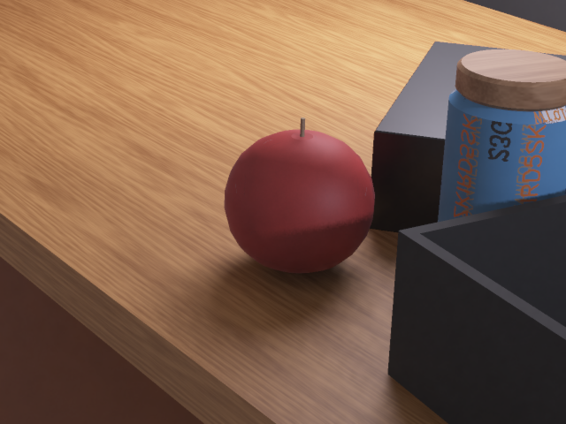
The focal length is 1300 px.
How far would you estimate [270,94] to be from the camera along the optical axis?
1.004m

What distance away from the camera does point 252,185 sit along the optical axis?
68.0cm

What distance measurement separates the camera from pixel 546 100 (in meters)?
0.636

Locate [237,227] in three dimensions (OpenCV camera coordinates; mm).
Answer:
(-24, 8, 692)

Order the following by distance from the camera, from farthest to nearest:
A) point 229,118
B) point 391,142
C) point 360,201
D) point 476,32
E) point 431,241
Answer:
1. point 476,32
2. point 229,118
3. point 391,142
4. point 360,201
5. point 431,241

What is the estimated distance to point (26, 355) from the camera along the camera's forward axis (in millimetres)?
1482

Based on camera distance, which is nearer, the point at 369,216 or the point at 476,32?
the point at 369,216

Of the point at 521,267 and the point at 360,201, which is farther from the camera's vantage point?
the point at 360,201

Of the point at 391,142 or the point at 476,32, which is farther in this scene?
the point at 476,32

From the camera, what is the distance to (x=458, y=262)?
0.559 m

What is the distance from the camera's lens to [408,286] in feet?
1.934

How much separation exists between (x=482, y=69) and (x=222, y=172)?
0.248m

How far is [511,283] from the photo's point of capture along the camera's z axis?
628 mm

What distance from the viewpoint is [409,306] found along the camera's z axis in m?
0.591

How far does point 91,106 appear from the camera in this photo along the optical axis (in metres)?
0.962

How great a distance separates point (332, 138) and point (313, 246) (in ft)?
0.208

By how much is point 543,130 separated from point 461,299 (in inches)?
4.93

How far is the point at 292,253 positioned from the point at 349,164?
5.6cm

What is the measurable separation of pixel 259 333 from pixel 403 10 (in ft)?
2.197

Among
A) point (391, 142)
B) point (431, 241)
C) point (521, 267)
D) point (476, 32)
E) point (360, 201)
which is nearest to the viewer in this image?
point (431, 241)

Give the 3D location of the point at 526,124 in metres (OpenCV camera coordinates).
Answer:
(0.119, -0.043, 0.636)

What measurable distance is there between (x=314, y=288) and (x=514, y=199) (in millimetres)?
120

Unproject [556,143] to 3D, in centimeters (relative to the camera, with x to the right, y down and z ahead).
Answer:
(13.6, -3.4, 64.5)
